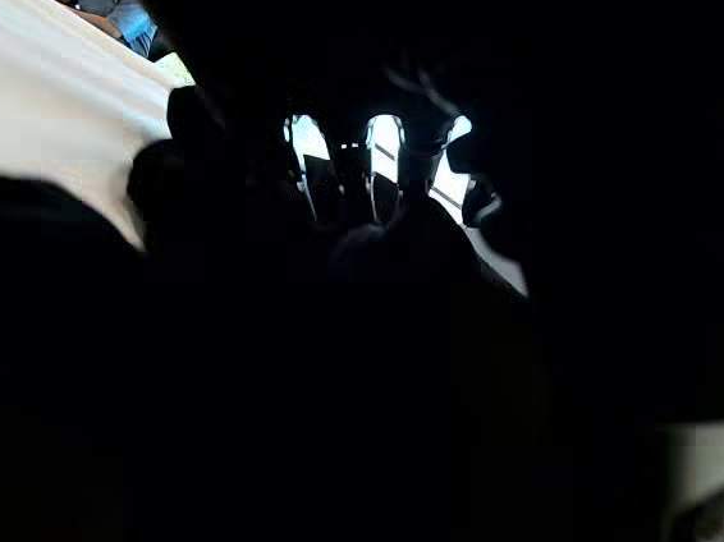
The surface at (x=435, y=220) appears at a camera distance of 9.8 centimetres.
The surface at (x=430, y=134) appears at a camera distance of 9.7 centimetres.
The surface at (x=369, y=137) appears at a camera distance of 11.0 centimetres.
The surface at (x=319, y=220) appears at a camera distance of 12.1 centimetres.
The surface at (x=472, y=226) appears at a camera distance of 10.7 centimetres.
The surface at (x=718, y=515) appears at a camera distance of 6.1 centimetres.
